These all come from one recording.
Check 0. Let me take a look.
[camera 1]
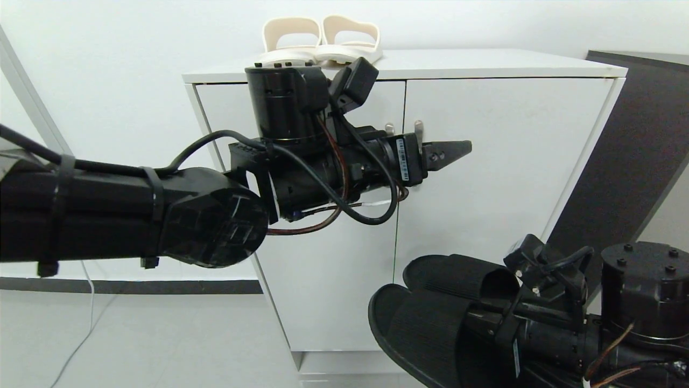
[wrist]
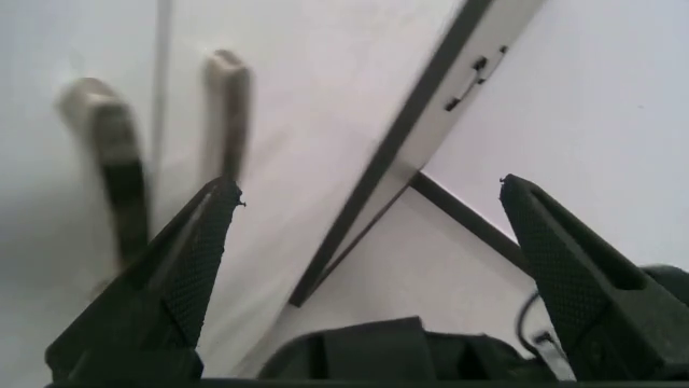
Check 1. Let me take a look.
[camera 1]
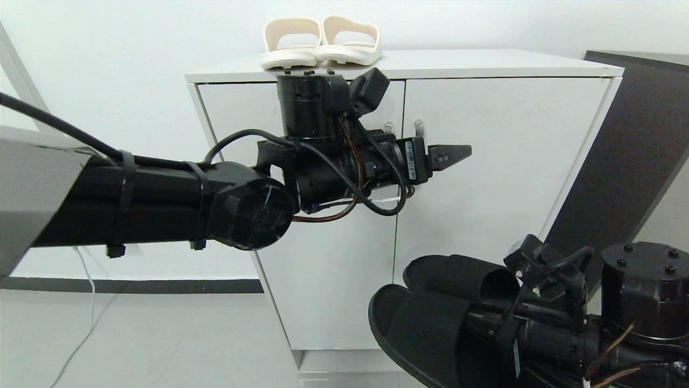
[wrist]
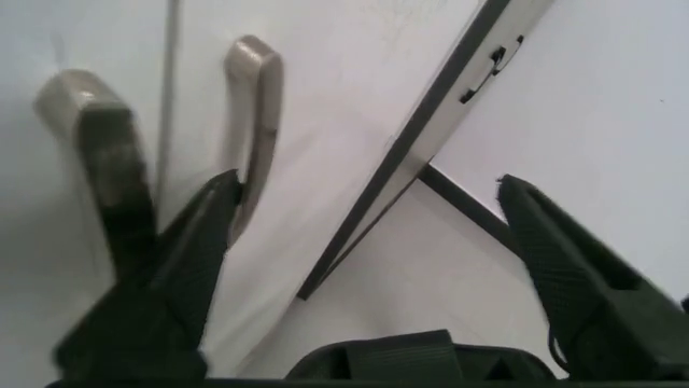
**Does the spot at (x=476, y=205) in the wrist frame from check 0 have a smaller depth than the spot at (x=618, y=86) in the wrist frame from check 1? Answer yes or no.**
No.

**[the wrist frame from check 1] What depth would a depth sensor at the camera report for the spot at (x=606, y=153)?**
1.033 metres.

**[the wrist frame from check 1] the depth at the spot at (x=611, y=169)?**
1.029 metres.

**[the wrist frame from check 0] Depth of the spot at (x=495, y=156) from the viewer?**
1.126 metres.

